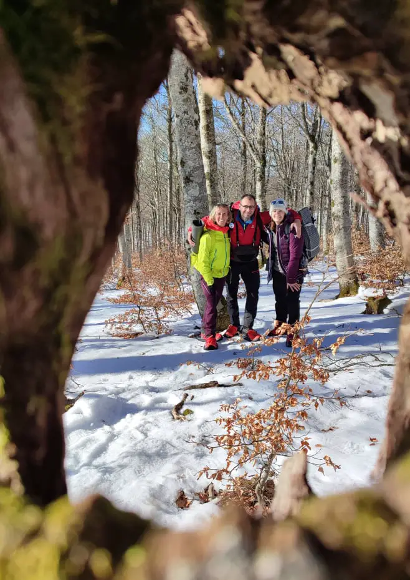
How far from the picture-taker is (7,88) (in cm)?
52

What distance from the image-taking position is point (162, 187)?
28.3 m

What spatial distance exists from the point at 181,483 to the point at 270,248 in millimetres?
3145

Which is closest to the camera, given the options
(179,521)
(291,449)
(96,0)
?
(96,0)

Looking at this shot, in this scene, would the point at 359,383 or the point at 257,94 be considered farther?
the point at 359,383

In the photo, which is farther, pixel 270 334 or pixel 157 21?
pixel 270 334

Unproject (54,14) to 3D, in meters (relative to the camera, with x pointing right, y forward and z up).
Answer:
(-0.25, 0.53, 0.45)

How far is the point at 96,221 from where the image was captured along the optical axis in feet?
2.05

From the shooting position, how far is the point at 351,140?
0.66 m

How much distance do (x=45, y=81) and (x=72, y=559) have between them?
0.73 meters

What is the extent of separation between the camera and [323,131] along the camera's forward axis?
19484 mm

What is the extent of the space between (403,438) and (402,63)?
62cm

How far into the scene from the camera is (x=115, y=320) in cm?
672

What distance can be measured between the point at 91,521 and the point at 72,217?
50cm

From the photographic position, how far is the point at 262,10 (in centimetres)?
55

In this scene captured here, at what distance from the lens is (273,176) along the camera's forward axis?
107 ft

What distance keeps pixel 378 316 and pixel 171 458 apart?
4497 mm

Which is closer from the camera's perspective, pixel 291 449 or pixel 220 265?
pixel 291 449

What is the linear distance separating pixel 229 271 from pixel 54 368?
455cm

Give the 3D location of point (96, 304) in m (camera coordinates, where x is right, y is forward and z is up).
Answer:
(-3.30, 9.84, -0.43)

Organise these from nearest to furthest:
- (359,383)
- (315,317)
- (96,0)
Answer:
1. (96,0)
2. (359,383)
3. (315,317)

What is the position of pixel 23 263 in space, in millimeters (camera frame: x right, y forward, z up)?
(-327, 581, 48)

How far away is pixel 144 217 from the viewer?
116 feet
